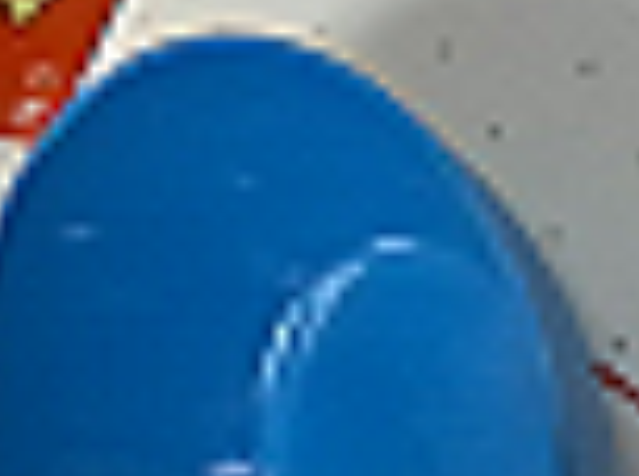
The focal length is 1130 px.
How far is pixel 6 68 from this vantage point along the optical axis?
1.046 feet

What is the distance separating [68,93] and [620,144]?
183mm

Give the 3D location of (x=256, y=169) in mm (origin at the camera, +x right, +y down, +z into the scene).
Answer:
(-13, -14, 231)

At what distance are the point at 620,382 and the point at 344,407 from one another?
0.069m

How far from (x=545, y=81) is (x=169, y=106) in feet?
0.237

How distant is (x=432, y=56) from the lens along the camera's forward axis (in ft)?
0.757

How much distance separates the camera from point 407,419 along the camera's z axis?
0.236 metres

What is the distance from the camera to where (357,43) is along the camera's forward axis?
246 millimetres

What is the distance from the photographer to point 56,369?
0.253 meters

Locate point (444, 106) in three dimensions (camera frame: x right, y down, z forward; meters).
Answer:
(0.025, -0.027, 0.228)

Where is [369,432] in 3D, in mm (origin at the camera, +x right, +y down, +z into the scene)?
(11, 41, 243)

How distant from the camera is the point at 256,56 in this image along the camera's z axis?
19.4 cm

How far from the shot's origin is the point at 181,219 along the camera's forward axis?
24.2cm

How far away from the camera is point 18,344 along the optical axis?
251 mm

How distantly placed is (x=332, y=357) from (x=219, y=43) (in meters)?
0.084

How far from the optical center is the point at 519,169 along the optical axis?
0.705 feet

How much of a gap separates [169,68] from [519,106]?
6.7 centimetres
